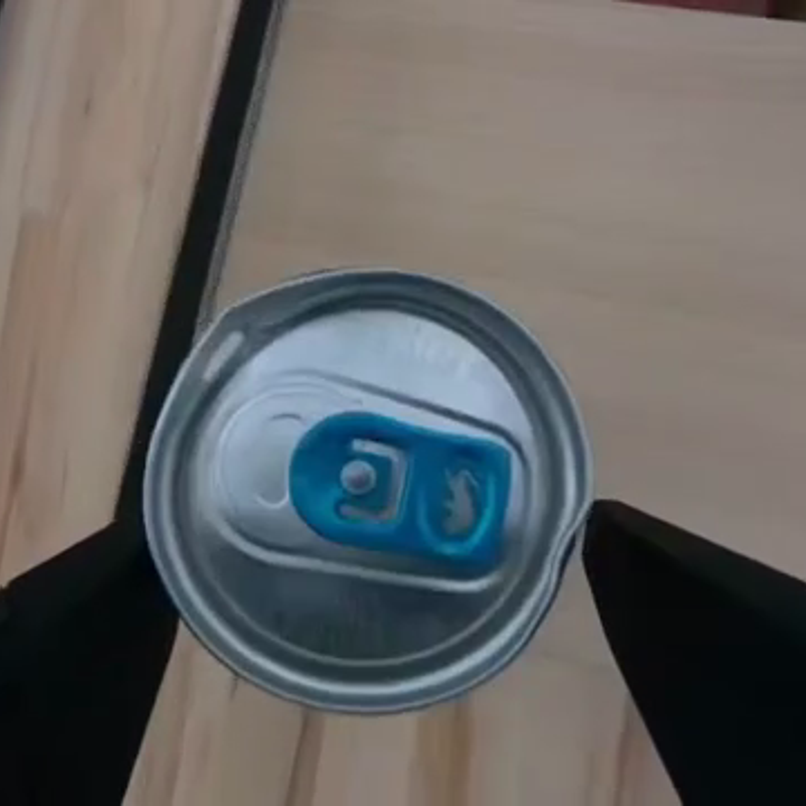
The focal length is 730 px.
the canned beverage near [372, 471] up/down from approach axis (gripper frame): 1.8cm up
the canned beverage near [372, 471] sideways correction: 0.5cm to the left
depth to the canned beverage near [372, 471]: 8.9cm
